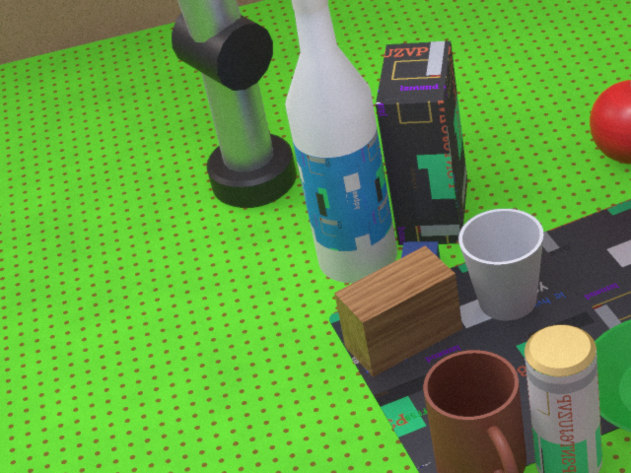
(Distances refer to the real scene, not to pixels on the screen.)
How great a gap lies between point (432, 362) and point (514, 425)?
6.53 inches

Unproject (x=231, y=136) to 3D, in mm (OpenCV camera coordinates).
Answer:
(-83, -98, 1503)

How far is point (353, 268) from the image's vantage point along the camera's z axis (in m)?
1.421

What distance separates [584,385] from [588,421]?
4.0 cm

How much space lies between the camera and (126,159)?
1639mm

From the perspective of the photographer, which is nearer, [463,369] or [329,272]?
[463,369]

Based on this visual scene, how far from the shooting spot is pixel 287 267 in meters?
1.465

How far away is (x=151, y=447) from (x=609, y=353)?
39.9 centimetres

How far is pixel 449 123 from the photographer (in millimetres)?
1379

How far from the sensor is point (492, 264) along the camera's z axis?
4.282ft

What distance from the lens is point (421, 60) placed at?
139.4cm

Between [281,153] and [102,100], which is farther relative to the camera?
[102,100]

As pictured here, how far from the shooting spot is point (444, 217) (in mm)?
1431

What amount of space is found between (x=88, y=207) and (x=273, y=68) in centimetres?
28.3

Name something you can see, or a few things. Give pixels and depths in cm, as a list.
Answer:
- can (564, 400): 114.1 cm
- box (422, 142): 137.5 cm

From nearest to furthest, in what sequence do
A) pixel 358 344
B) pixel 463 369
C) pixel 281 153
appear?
pixel 463 369
pixel 358 344
pixel 281 153

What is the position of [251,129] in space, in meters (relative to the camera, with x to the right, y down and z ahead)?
(-0.062, -0.105, 1.500)

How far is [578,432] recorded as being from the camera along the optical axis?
1.165m
